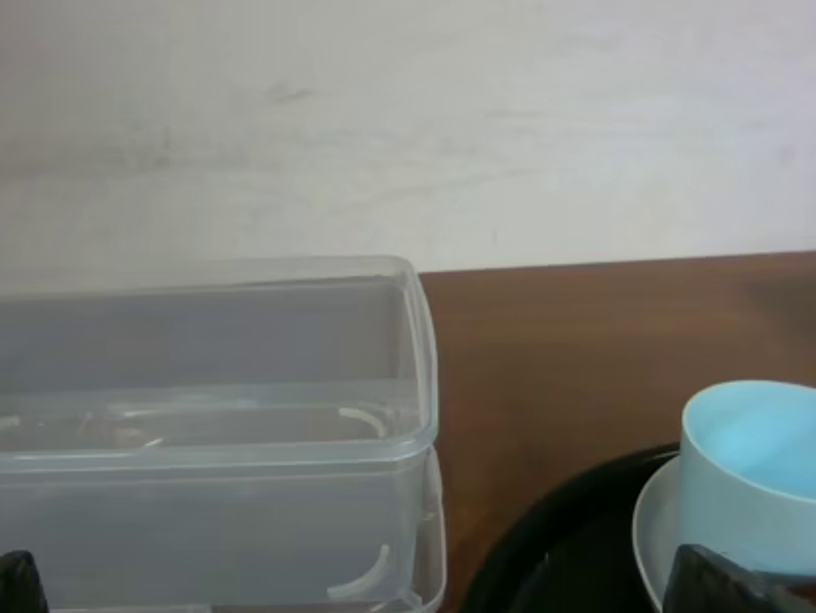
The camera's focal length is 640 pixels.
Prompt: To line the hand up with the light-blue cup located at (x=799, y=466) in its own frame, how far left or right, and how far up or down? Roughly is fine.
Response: 18 centimeters to the right / 8 centimeters down

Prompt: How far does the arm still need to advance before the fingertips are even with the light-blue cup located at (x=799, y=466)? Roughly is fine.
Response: 14 centimeters

